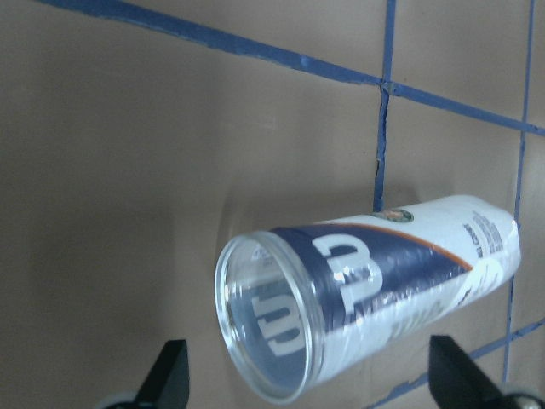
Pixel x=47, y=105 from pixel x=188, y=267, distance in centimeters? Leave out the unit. 10.6
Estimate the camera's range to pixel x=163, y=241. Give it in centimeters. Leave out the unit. 21.2
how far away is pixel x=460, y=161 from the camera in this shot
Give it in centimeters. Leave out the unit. 36.9
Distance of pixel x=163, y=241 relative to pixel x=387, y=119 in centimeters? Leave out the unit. 19.4
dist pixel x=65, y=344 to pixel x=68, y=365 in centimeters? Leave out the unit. 1.1
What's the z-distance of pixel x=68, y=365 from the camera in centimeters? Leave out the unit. 19.0
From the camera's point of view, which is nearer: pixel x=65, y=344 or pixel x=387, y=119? pixel x=65, y=344
